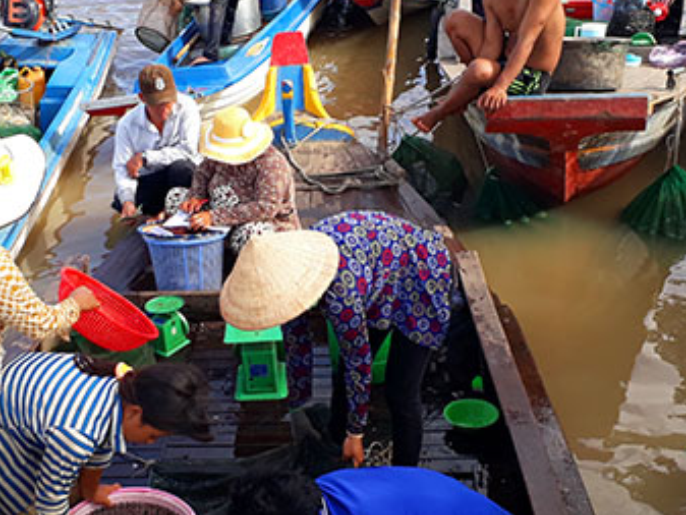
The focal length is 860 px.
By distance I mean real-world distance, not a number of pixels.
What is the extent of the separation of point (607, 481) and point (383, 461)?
1.28 meters

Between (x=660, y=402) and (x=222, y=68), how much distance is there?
4.28 m

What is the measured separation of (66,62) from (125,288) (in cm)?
356

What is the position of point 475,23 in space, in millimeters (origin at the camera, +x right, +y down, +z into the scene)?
(891, -1588, 5814)

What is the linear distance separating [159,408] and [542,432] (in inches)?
69.2

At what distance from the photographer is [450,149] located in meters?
7.69

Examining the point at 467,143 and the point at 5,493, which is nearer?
the point at 5,493

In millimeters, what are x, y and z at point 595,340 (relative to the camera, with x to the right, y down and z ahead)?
(1496, 487, 5381)

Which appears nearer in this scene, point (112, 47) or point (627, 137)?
point (627, 137)

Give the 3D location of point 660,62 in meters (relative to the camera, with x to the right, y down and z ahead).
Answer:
(2.25, -1.40, 6.27)

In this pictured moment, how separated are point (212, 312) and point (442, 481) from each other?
2.00 meters

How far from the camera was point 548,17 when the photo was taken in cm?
531

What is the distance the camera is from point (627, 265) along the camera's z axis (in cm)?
599

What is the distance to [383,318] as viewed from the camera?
126 inches

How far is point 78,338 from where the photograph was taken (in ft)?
12.9

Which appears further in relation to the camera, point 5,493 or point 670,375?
point 670,375

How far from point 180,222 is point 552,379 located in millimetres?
2275

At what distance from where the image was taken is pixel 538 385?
388 centimetres

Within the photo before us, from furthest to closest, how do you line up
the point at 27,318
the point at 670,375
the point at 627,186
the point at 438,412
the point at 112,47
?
the point at 112,47, the point at 627,186, the point at 670,375, the point at 438,412, the point at 27,318

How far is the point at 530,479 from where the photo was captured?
323cm

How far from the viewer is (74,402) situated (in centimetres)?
245

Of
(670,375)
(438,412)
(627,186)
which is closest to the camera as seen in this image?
(438,412)

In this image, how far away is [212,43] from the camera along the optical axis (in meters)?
7.82
